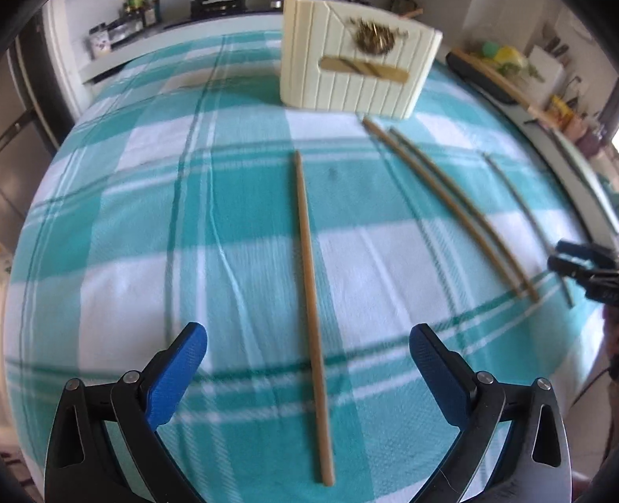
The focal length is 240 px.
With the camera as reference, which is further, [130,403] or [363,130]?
[363,130]

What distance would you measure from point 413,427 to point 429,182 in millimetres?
193

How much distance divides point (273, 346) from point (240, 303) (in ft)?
0.10

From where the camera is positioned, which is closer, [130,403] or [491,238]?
[130,403]

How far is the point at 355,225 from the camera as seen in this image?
6.48 inches

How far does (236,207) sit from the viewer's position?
0.16 meters

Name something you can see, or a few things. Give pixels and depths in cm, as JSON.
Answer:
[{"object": "checked cloth", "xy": [151, 232], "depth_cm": 14.5}]

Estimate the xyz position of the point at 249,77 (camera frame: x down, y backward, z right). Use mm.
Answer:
(-242, -269, -83)

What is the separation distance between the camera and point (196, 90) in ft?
0.81

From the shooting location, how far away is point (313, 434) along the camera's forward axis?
0.10 metres

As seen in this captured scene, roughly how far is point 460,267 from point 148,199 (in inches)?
9.65

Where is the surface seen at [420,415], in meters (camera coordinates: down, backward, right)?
(0.095, -0.108, 0.065)

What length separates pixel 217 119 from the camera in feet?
0.69

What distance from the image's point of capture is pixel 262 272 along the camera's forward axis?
0.14 meters

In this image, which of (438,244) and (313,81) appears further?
(313,81)

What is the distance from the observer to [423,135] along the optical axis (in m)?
0.24

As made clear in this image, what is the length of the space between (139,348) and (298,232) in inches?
4.92

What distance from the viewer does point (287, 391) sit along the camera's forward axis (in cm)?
11.1
